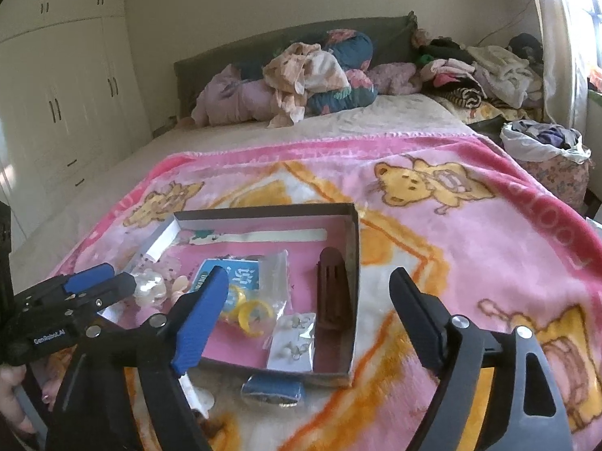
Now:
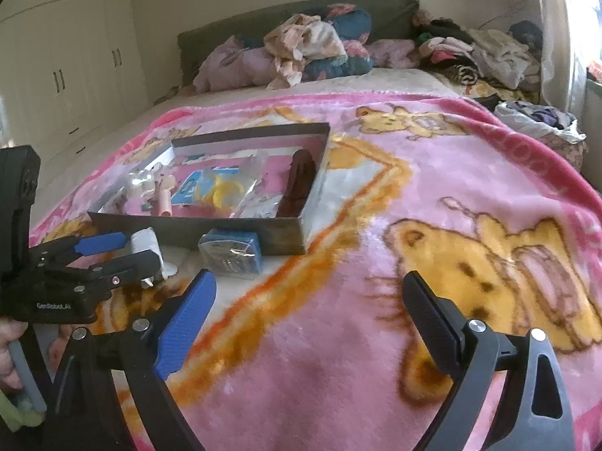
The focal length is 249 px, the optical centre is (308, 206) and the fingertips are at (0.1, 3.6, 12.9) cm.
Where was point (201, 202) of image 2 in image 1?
[225, 320]
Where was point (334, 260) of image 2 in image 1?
[379, 395]
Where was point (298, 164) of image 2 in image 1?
[328, 267]
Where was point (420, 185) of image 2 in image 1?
[458, 287]
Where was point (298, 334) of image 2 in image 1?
out of view
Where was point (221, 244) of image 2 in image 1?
[265, 398]
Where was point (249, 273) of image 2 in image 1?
[295, 410]
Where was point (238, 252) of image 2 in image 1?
[287, 405]
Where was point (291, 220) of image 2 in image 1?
[337, 375]
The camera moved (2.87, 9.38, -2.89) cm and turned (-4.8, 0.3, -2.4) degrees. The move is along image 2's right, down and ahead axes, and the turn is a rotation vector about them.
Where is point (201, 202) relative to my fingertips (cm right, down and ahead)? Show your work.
Same point in image 1: (225, 320)
Lens distortion: too large to triangulate
Estimated depth: about 25.6 cm
Right of the camera: about -11.8 cm
Down from the camera: about -0.4 cm
Offset = (right, down, depth) - fingertips = (-11.8, -0.4, 25.6) - (0.1, 3.6, 12.9) = (-11.9, -4.0, 12.7) cm
Between the fingers? no
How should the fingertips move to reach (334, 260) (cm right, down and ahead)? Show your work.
Same point in image 1: (379, 395)
Lens distortion: too large to triangulate
Estimated depth: about 18.4 cm
Right of the camera = (x - centre x) * depth / focal length = (334 - 308) * 18.4 / 249 = 1.9 cm
Down from the camera = (y - centre y) * depth / focal length = (260 - 206) * 18.4 / 249 = 4.0 cm
Offset = (right, down, depth) - fingertips = (1.9, 4.0, 18.4) - (0.1, 3.6, 12.9) = (1.8, 0.4, 5.5) cm
Between the fingers? no
